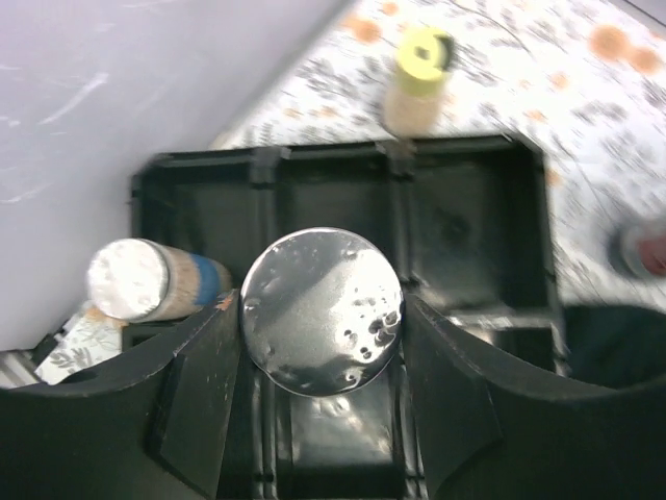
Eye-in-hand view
Q1. Is the yellow-lidded shaker seen at (421, 65) nearer than 10 cm to the camera or not? True or false?
A1. False

Q2. Give me the range from the camera to the spot at pixel (196, 396). Measure in cm.
A2. 10.1 cm

Q3. If I'm looking through this camera, how far away is the white-lidded jar seen at (154, 281)? Measure in cm.
A3. 27.5 cm

Q4. What's the camera depth reading for the spot at pixel (261, 336)? Measure in cm.
A4. 14.0 cm

Q5. I want the one farther from the camera, the spot at pixel (275, 304) or the spot at pixel (529, 285).
A5. The spot at pixel (529, 285)

Q6. Determine the distance from the yellow-lidded shaker seen at (421, 65) to the white-lidded jar seen at (154, 281). Measure in cm.
A6. 26.3 cm

Q7. For this image, determine the depth of the spot at pixel (184, 418). Measure in cm.
A7. 9.3 cm

Q8. Would you say the spot at pixel (332, 63) sits under 30 cm away from the camera? True or false?
A8. False

